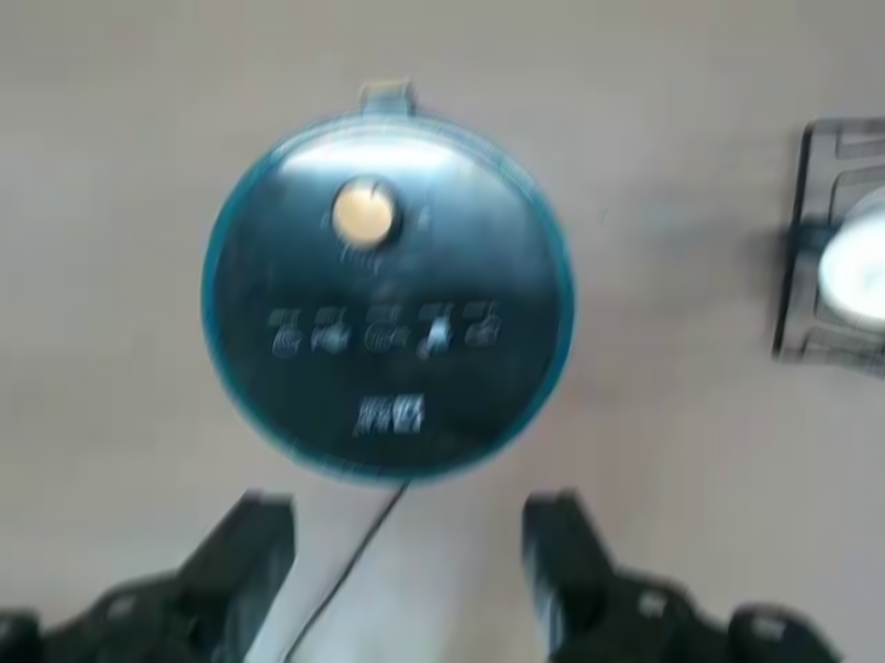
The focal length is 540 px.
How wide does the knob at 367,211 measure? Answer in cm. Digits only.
3.5
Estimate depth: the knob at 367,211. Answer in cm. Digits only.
26.6
